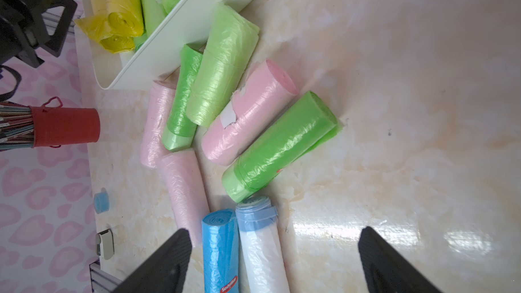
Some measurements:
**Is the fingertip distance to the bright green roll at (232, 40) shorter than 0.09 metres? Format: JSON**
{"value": false}

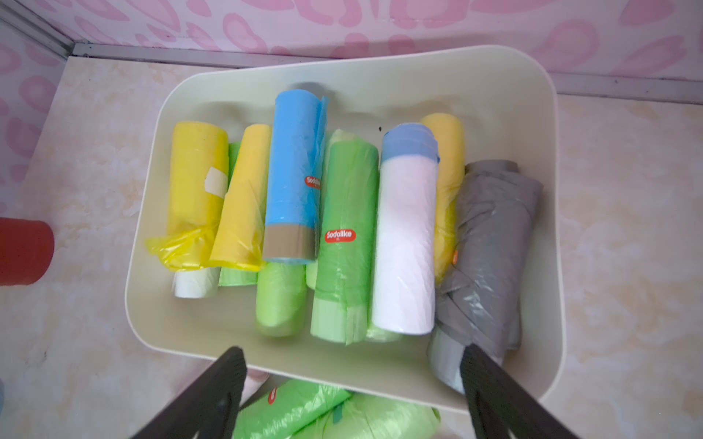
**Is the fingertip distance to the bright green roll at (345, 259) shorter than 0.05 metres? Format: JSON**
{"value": false}

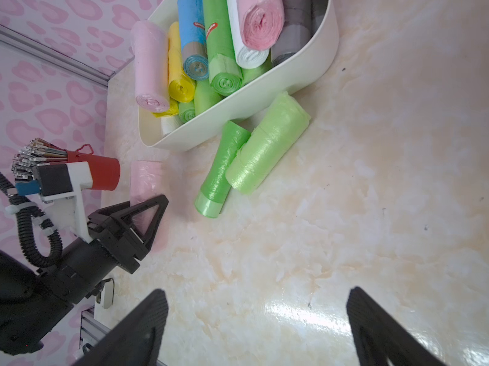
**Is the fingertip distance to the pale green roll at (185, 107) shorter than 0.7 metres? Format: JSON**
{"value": true}

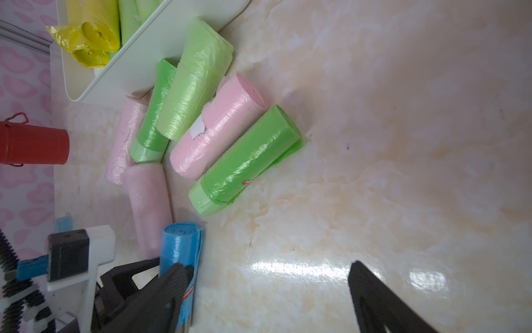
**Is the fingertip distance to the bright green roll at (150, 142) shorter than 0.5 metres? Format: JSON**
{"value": true}

